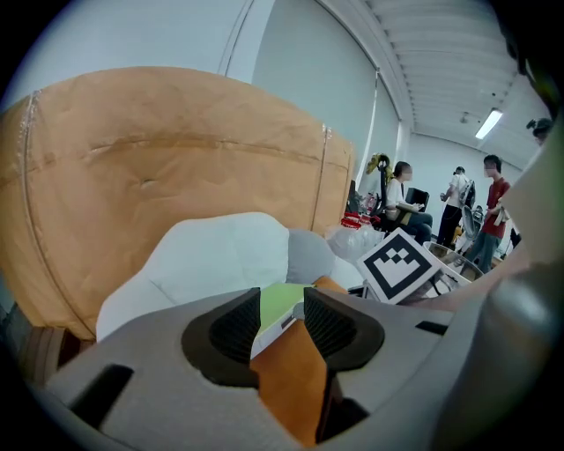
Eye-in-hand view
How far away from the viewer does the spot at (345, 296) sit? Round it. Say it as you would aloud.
seven centimetres
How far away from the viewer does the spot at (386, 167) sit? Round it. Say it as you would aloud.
one hundred twenty-two centimetres
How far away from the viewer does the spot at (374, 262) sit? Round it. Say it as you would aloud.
thirteen centimetres
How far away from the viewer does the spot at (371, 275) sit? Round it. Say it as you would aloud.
twelve centimetres
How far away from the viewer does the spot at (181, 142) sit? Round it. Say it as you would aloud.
twenty-eight centimetres
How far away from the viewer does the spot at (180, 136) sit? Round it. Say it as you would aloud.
twenty-seven centimetres
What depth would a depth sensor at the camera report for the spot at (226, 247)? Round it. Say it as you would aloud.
thirty-five centimetres
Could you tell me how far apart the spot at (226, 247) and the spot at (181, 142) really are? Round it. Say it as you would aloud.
thirty-three centimetres
